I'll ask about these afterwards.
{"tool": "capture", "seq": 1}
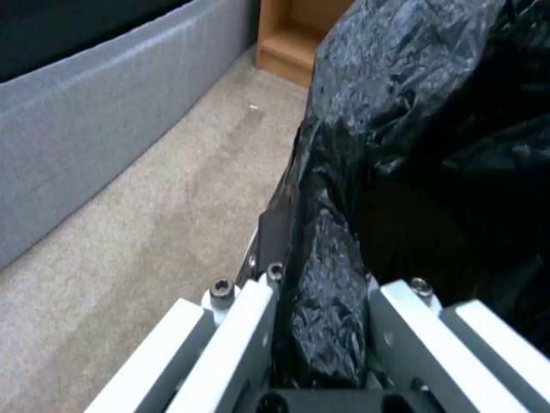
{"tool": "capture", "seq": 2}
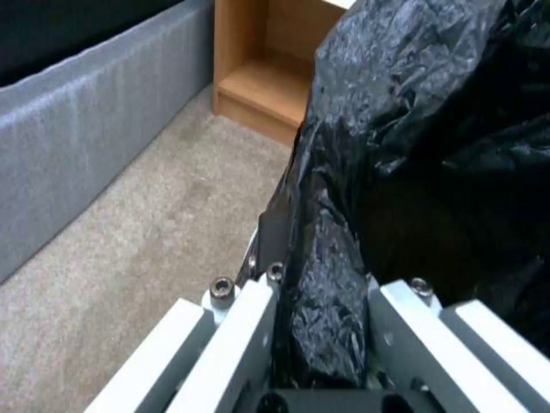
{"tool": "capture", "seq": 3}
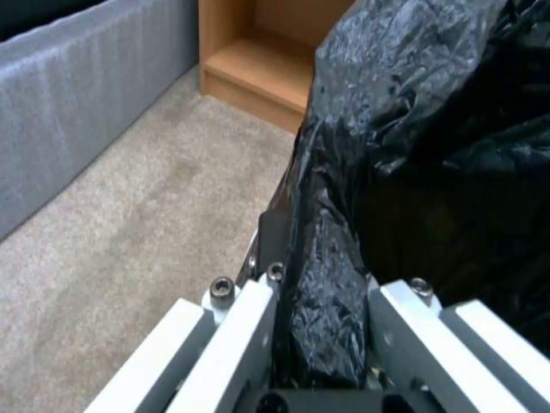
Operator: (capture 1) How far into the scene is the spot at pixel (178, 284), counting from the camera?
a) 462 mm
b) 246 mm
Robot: a
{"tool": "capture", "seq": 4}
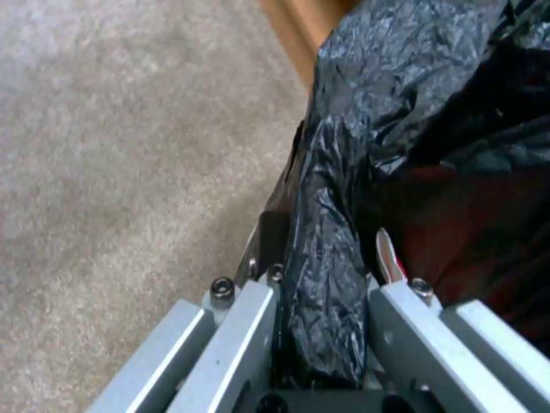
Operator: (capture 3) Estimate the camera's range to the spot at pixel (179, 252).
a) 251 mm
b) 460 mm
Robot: b
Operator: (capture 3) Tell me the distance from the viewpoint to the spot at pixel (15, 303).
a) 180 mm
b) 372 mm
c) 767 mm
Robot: b
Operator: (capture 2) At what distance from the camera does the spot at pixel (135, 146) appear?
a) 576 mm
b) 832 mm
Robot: a
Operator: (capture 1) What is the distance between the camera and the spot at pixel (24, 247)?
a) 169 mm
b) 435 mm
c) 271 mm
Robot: b
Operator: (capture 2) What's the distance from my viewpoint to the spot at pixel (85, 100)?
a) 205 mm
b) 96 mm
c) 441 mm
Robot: c
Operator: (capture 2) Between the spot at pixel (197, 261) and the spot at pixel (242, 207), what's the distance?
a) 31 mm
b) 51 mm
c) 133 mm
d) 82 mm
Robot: c
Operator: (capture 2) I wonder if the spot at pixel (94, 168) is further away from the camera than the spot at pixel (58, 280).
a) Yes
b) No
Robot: a
